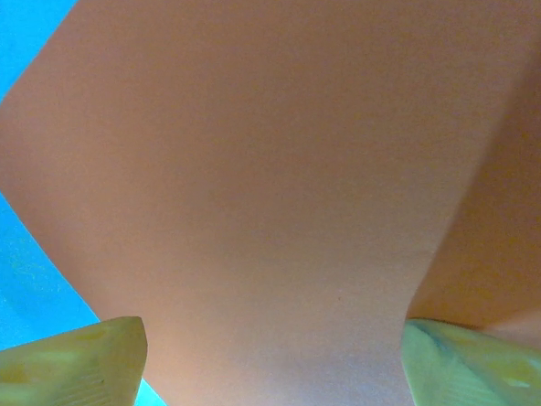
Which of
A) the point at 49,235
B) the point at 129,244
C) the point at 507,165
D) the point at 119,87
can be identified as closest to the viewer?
the point at 507,165

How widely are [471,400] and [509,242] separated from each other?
0.101ft

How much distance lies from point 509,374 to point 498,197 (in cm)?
3.4

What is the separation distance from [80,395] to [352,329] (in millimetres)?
67

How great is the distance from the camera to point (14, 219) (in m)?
0.155

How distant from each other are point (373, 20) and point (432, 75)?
0.014 meters

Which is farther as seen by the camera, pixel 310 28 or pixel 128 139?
pixel 128 139

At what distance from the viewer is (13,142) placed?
0.128 meters

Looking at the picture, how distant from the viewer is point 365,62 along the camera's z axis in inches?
2.62

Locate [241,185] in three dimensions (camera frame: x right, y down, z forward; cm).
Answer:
(-0.7, -0.5, 9.2)

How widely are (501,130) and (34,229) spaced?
0.169 m

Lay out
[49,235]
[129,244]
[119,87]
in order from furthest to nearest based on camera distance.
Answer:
[49,235] > [129,244] > [119,87]

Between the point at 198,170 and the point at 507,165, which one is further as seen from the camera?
the point at 198,170

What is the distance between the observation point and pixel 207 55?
0.261 feet

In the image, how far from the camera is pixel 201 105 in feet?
0.284

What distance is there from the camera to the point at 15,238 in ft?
0.532

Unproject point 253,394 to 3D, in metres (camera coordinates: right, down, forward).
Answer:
(-0.006, 0.073, 0.136)

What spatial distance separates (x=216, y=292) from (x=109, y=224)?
0.149 ft

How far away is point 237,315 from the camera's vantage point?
11.7cm

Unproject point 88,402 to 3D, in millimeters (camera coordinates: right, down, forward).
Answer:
(-35, 38, 67)

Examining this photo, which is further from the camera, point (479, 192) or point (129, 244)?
point (129, 244)

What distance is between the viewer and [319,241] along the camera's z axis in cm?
9.0

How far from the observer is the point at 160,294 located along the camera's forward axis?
0.130 m
